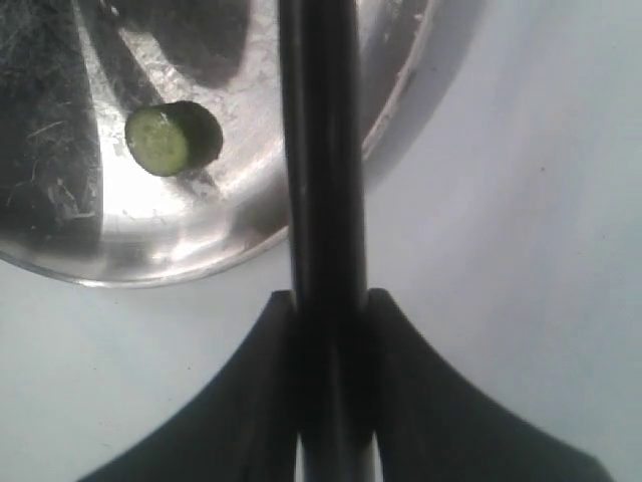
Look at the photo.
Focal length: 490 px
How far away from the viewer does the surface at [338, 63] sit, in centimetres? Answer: 9.5 centimetres
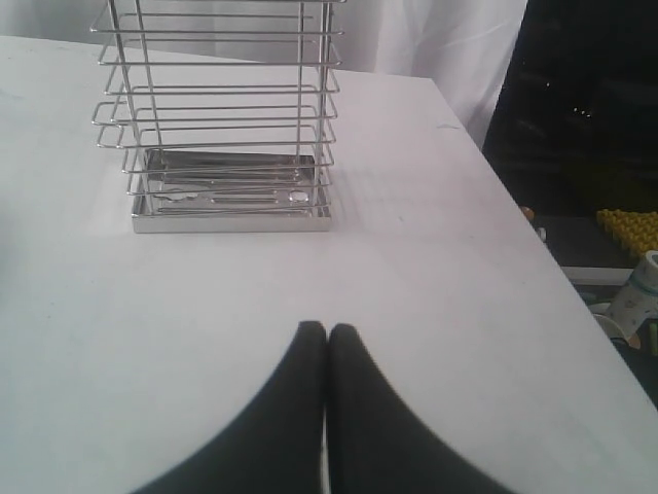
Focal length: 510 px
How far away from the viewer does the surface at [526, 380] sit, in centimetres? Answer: 31.0 centimetres
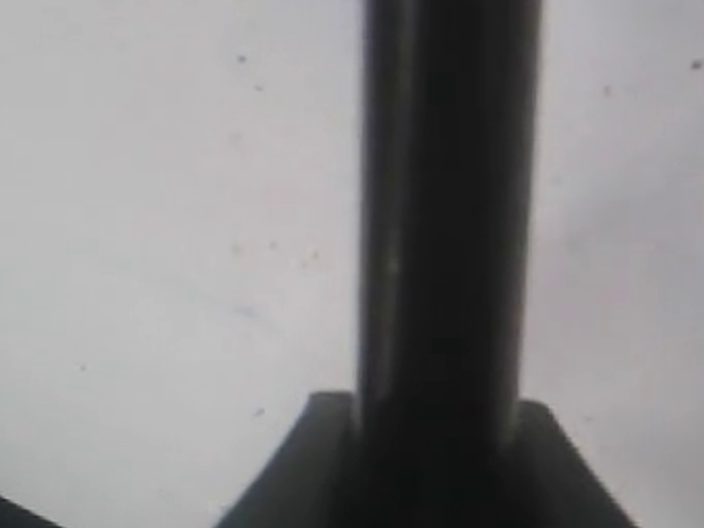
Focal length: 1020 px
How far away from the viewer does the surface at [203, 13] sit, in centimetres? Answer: 13.7 centimetres
